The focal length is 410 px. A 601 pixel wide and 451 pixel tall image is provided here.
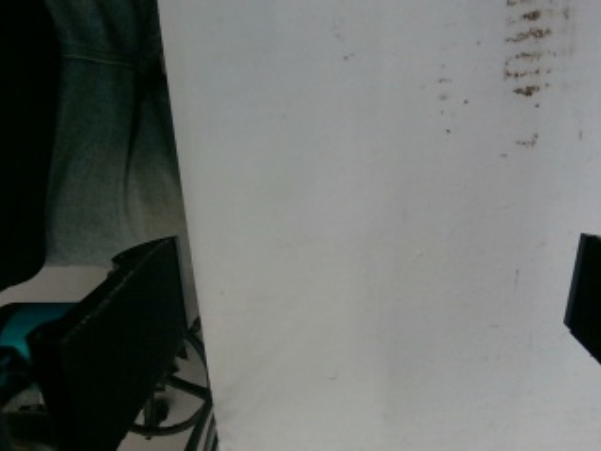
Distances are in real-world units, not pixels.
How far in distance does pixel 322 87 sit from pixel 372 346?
191mm

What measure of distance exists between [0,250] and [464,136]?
40.2cm

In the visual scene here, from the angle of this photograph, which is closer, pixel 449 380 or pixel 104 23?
pixel 449 380

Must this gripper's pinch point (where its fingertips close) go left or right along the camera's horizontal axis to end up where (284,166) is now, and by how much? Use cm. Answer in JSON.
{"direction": "left", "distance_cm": 2.8}

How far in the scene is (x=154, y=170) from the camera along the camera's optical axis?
0.410m

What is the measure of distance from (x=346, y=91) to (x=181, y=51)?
111 mm

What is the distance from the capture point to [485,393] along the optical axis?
12.00 inches

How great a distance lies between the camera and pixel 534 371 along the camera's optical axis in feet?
0.970

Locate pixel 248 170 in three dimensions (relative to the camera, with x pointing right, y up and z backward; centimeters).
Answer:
(-3.5, 3.8, -28.5)

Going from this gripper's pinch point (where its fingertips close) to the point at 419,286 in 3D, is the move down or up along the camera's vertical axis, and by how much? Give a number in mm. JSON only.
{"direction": "down", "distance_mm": 38}

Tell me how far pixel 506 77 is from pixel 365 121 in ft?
0.309

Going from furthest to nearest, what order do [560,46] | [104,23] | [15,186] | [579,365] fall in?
[104,23]
[15,186]
[579,365]
[560,46]

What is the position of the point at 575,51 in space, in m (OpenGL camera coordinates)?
(0.174, 0.110, -0.244)

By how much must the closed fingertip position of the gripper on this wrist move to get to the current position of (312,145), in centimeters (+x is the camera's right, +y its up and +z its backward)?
(-0.9, 6.0, -16.5)

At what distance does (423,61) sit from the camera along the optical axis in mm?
256

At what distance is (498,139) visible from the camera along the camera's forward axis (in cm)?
26.1

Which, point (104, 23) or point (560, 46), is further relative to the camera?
point (104, 23)

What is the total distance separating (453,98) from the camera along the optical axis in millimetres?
259

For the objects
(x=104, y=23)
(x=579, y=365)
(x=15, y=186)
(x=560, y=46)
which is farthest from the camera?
(x=104, y=23)

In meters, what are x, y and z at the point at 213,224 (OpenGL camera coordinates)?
(-0.062, 0.001, -0.298)

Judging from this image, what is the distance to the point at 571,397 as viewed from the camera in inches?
11.71

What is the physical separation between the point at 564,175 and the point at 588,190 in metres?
0.020

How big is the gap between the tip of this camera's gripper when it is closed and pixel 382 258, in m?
0.183

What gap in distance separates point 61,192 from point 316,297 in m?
0.268

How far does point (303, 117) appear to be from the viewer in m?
0.273

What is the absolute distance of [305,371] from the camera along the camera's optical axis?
317 millimetres

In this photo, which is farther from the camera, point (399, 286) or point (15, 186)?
point (15, 186)
